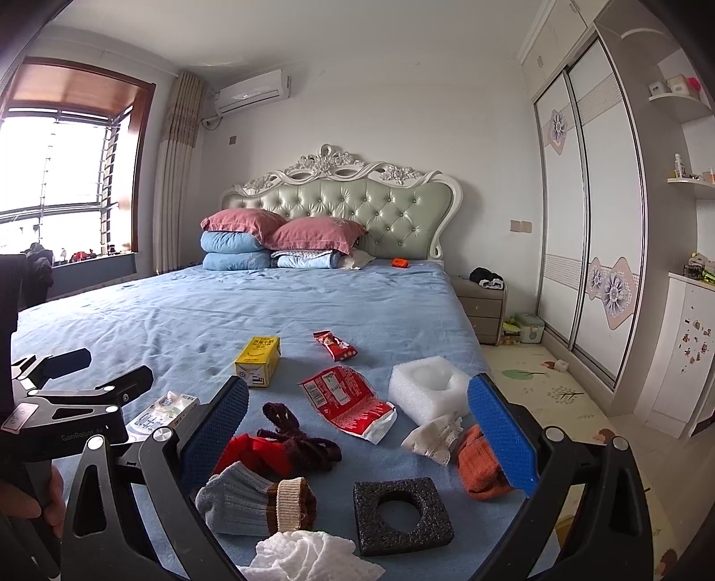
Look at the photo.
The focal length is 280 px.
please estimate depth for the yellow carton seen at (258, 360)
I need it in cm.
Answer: approx. 36.5 cm
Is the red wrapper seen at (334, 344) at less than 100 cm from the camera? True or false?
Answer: true
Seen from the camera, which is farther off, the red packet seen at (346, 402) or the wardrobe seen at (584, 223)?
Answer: the wardrobe
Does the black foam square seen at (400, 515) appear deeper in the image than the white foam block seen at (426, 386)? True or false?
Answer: false
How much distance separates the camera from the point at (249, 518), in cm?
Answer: approx. 14.0 cm
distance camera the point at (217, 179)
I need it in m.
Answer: approx. 2.366 m
